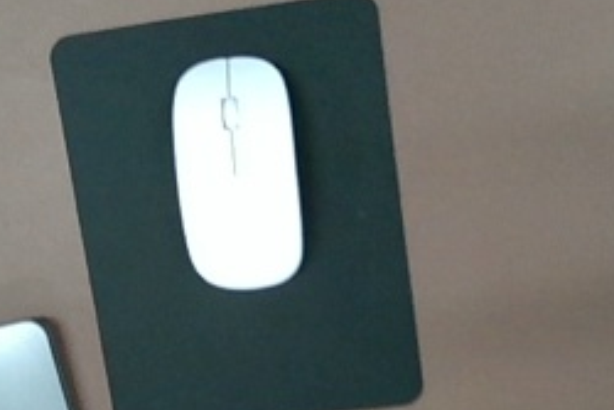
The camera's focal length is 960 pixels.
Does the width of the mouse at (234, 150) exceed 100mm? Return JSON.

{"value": false}

